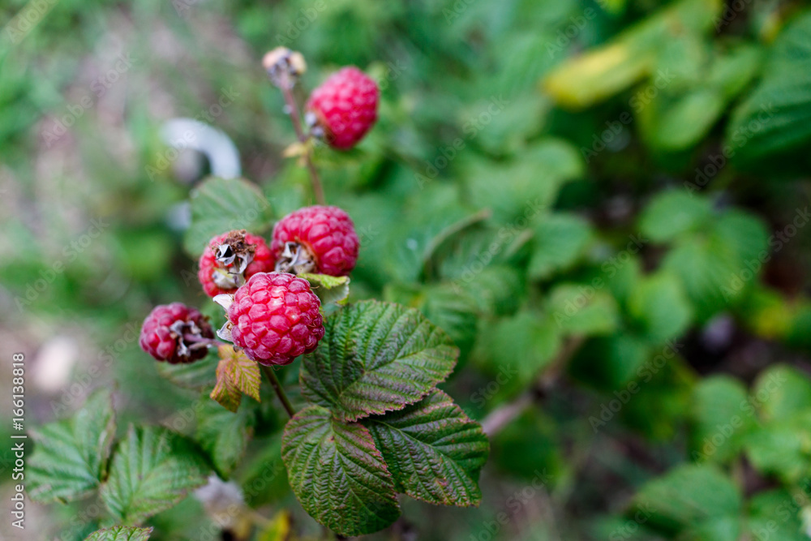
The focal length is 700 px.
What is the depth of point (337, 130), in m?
0.19
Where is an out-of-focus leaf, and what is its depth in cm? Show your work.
Pixel: (72, 452)
Endpoints: (37, 500), (112, 397)
Apparent span = √((112 − 37)² + (500 − 397)²) = 127 px
Physical span ≈ 3.1 cm
Distance from the camera = focal length × physical span / apparent span = 700 × 3.1 / 127 = 17.1 cm
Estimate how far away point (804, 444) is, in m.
0.21
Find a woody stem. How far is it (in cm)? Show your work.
Pixel: (302, 139)
Endpoints: (282, 78), (323, 203)
Apparent span = √((323 − 282)² + (203 − 78)²) = 132 px
Physical span ≈ 3.4 cm
Distance from the camera = focal length × physical span / apparent span = 700 × 3.4 / 132 = 18.0 cm
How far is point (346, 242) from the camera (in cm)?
15.5
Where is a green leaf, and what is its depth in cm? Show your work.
Pixel: (375, 359)
Endpoints: (301, 382), (448, 338)
Apparent span = √((448 − 301)² + (382 − 338)²) = 153 px
Physical span ≈ 3.3 cm
Distance from the camera = focal length × physical span / apparent span = 700 × 3.3 / 153 = 15.1 cm
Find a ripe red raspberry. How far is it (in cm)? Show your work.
Pixel: (276, 318)
Endpoints: (231, 303), (323, 333)
Apparent span = √((323 − 231)² + (333 − 303)²) = 97 px
Physical span ≈ 1.9 cm
Distance from the camera = focal length × physical span / apparent span = 700 × 1.9 / 97 = 13.7 cm
